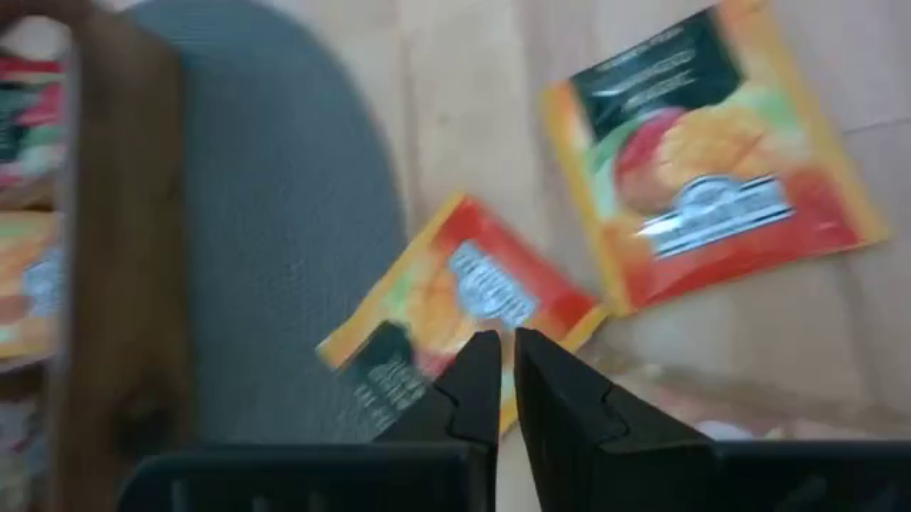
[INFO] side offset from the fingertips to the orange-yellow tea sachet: Left 1.1 centimeters
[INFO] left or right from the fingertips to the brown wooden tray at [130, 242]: Left
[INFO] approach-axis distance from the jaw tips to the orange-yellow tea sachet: 3.6 centimeters
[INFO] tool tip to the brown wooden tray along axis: 8.9 centimeters
